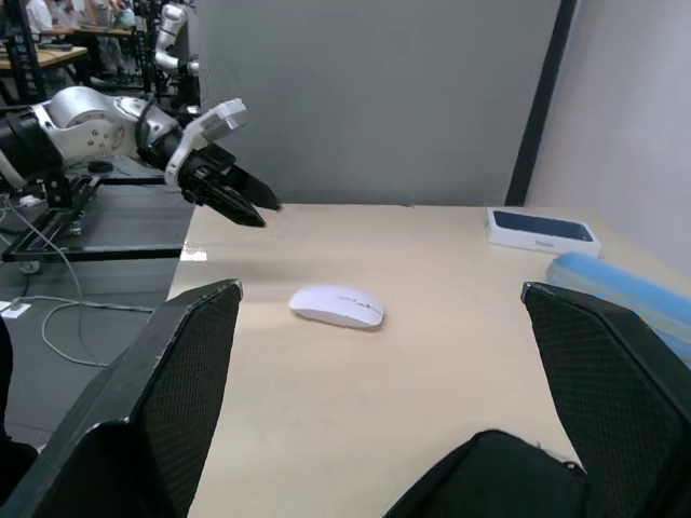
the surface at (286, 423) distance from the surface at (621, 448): 30.6 centimeters
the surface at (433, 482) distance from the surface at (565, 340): 24.3 centimeters
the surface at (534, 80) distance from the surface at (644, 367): 91.6 centimeters
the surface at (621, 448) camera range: 6.7 centimeters
